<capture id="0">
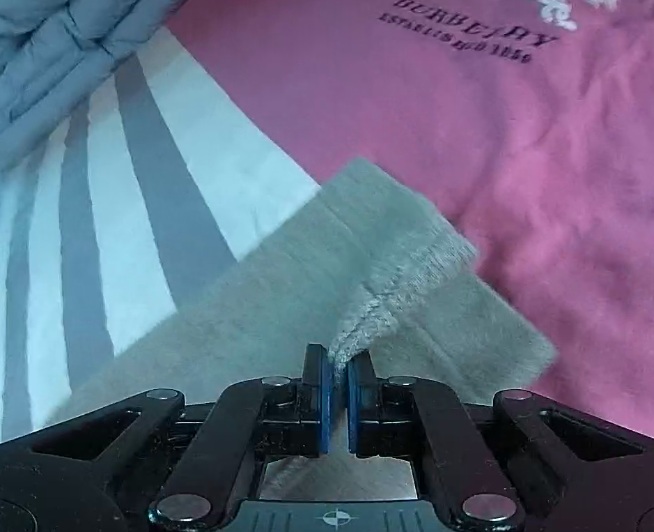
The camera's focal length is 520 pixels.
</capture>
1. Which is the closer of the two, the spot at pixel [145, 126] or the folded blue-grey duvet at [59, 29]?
spot at pixel [145, 126]
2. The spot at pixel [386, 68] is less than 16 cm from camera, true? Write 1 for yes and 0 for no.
0
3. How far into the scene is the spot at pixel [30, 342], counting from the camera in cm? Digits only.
41.2
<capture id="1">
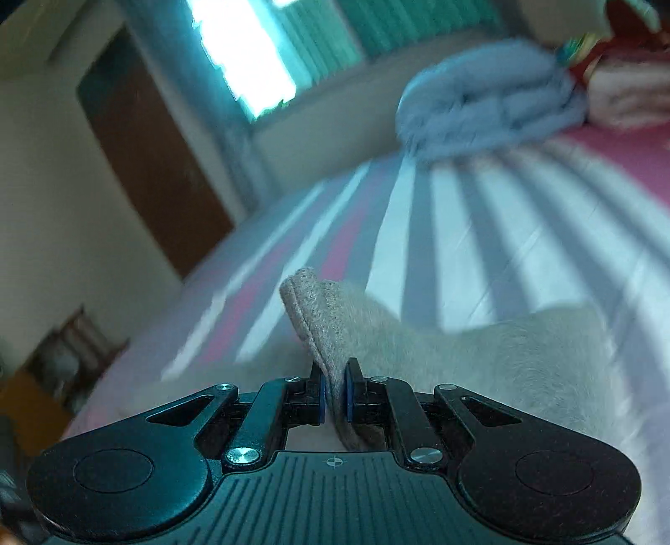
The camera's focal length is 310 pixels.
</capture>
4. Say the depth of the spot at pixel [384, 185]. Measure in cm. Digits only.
85.8
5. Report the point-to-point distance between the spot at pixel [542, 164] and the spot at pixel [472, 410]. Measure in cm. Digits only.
68.1
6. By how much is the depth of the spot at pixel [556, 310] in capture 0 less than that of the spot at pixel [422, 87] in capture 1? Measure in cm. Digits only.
49.3
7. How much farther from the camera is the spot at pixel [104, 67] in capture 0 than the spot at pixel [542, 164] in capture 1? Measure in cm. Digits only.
23.9
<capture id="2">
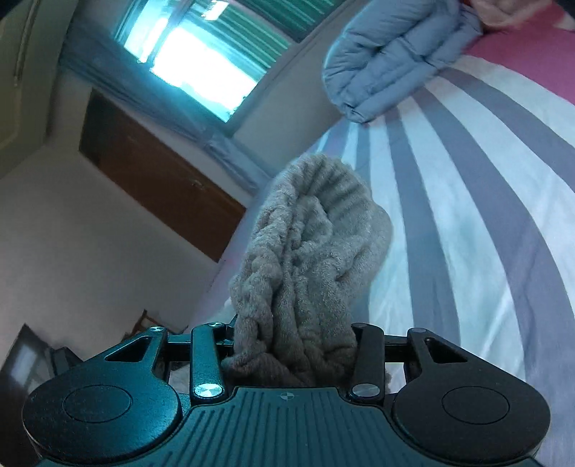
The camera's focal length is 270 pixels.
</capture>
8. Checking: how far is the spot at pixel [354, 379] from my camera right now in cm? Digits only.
6.2
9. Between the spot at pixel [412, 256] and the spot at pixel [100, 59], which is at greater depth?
spot at pixel [100, 59]
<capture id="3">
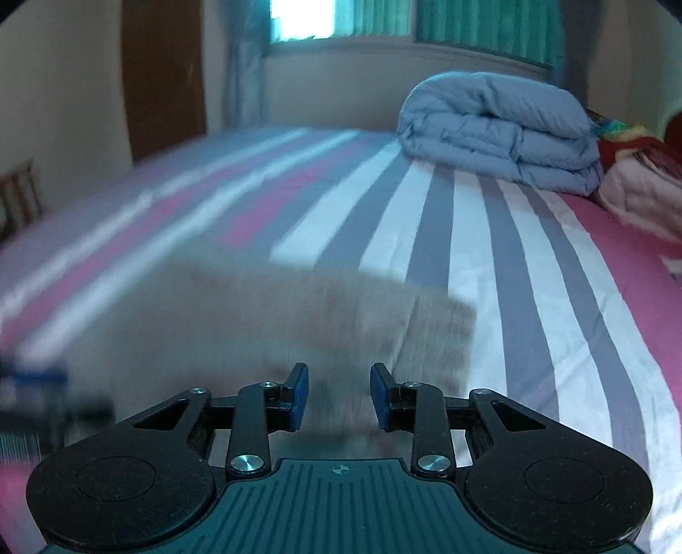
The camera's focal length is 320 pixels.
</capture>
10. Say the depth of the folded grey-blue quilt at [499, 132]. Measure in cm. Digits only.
62.2
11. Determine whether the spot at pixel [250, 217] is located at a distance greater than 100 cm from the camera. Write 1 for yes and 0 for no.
0
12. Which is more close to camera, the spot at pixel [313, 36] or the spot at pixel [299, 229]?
spot at pixel [299, 229]
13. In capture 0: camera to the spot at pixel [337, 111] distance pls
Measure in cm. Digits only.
34.8
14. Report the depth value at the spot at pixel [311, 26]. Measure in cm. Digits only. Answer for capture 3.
128.0
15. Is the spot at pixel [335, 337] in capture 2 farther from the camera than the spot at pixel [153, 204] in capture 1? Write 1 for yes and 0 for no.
0
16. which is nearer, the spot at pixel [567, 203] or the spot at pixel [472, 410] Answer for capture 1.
spot at pixel [472, 410]
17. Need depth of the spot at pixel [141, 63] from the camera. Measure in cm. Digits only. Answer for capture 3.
140.9
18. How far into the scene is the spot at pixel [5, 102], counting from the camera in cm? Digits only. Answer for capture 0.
74.4
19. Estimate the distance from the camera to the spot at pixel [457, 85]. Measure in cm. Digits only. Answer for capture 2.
41.4
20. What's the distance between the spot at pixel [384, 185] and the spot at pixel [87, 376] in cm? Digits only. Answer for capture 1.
200.7
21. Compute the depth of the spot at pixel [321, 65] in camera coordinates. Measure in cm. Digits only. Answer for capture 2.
130.0
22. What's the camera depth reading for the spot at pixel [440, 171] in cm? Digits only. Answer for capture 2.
33.3
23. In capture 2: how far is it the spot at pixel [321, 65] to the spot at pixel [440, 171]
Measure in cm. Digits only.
137.8
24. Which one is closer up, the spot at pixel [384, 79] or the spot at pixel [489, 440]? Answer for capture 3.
spot at pixel [489, 440]
